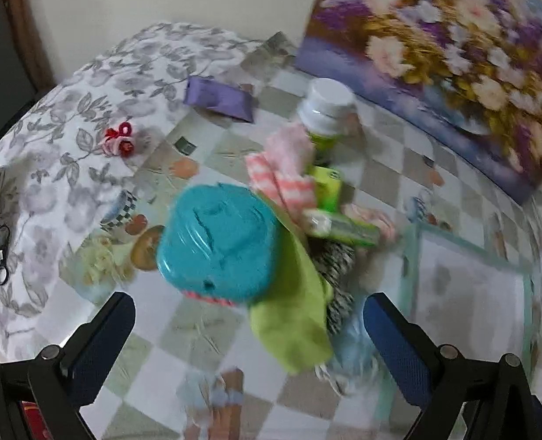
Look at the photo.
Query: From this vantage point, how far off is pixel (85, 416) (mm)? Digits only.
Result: 159
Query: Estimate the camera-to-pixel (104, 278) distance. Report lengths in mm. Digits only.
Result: 223
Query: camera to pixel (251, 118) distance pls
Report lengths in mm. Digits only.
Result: 361
